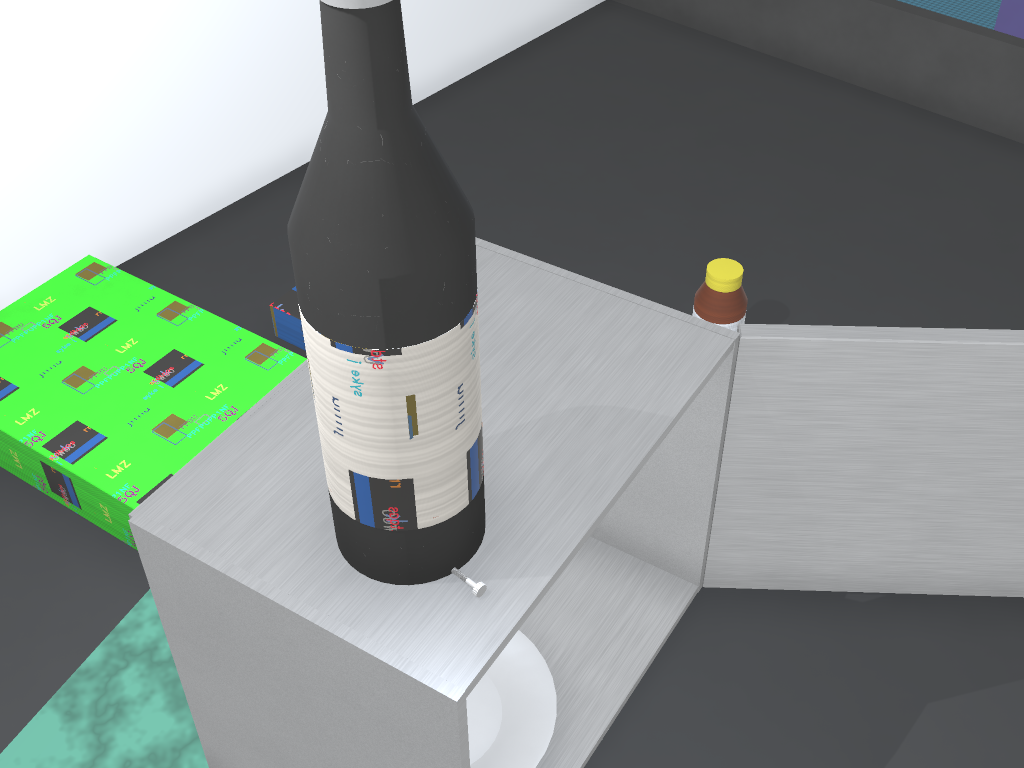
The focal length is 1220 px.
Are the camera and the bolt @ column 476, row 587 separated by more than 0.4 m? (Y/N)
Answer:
Y.
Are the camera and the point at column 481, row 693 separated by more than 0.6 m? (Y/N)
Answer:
Y.
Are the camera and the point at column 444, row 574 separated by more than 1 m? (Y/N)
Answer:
N.
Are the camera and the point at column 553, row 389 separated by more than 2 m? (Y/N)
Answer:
N.
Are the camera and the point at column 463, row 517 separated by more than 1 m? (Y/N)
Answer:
N.
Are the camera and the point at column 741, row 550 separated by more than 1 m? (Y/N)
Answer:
N.
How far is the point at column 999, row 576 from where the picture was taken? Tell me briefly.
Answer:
It's 0.864 m away.
